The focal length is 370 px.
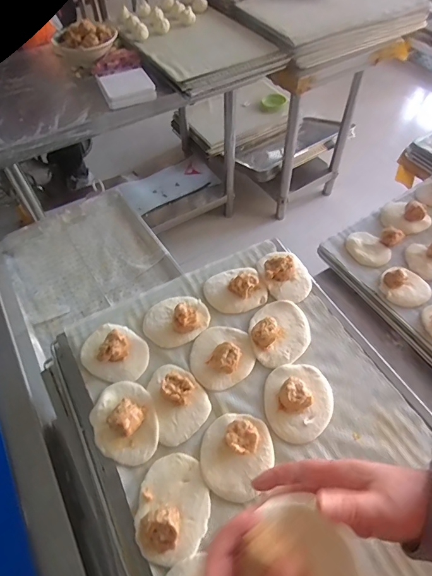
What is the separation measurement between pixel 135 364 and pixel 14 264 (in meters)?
0.610

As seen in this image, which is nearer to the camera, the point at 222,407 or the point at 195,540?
the point at 195,540

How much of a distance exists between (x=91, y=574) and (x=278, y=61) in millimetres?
1425

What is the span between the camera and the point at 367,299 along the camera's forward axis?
0.726 m

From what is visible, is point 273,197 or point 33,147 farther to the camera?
point 273,197

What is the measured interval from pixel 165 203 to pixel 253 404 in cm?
146.7

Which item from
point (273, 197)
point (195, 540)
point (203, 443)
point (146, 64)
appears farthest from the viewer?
point (273, 197)

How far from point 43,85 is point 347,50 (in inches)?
40.51

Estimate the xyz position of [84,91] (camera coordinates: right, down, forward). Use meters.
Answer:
(-0.440, -0.657, 1.251)

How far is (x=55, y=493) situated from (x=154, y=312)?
0.287m

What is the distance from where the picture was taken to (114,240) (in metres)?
1.006

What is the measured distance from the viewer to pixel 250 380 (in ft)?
1.716

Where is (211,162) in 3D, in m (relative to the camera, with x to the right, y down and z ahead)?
(-0.025, -0.659, 1.969)

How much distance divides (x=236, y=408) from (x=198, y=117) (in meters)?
2.051

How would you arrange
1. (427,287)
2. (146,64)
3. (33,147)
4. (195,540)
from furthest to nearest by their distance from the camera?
(146,64) > (33,147) > (427,287) > (195,540)

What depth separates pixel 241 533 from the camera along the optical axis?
283mm

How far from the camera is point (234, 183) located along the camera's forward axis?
181.3 centimetres

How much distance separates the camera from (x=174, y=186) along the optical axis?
1872 millimetres

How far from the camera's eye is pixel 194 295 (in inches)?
23.68

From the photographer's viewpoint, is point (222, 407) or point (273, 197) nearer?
point (222, 407)

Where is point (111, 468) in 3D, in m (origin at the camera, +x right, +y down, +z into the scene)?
(-0.128, 0.222, 0.460)

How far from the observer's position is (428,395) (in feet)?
2.181

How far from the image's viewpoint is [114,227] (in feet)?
3.381
